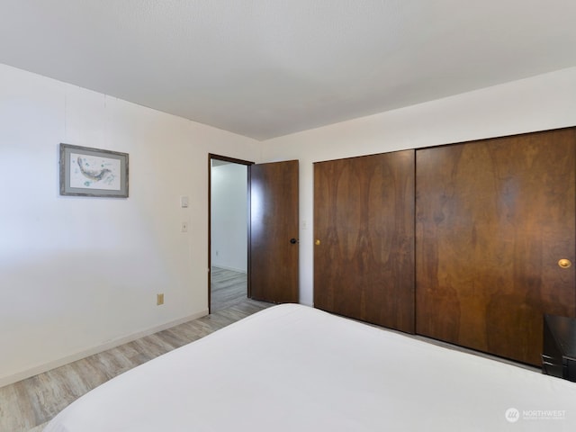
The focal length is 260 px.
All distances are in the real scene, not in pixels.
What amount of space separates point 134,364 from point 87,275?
867 millimetres

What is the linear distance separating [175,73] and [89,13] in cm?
63

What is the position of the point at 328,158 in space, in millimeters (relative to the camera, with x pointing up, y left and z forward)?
(716, -502, 3203)

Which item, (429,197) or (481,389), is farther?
(429,197)

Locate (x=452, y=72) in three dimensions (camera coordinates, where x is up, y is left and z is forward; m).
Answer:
(1.11, -1.27, 1.98)

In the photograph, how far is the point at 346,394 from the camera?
929 millimetres

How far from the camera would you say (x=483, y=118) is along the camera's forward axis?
7.35 ft

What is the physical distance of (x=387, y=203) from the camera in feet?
8.96

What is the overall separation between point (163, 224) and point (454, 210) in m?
2.92

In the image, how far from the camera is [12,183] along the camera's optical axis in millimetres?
1884

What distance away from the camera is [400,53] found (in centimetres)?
174

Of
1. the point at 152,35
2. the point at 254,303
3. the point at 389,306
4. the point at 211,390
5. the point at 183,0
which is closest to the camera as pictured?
the point at 211,390

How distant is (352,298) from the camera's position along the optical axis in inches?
117

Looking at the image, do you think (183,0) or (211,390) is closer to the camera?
(211,390)

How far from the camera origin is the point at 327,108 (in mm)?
2674

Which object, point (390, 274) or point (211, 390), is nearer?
point (211, 390)

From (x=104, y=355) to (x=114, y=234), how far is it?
107 centimetres

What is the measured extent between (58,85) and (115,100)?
16.1 inches

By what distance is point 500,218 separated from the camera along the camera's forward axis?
215 centimetres

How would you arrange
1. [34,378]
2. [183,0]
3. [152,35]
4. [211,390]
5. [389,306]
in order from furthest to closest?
[389,306]
[34,378]
[152,35]
[183,0]
[211,390]

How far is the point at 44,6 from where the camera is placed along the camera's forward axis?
1327 millimetres

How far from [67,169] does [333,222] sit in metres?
2.62

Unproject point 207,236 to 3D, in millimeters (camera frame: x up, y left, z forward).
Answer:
(-254, 1009, 3201)
